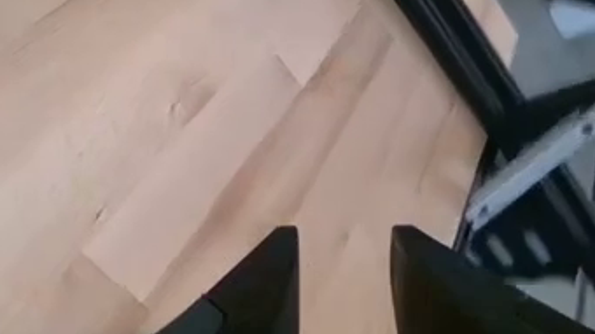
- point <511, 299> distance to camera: 73 millimeters.
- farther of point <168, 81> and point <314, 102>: Point <314, 102>.
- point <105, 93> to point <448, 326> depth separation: 223 millimeters.
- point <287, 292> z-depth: 82 millimeters.
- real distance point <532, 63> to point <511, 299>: 3059 millimeters.
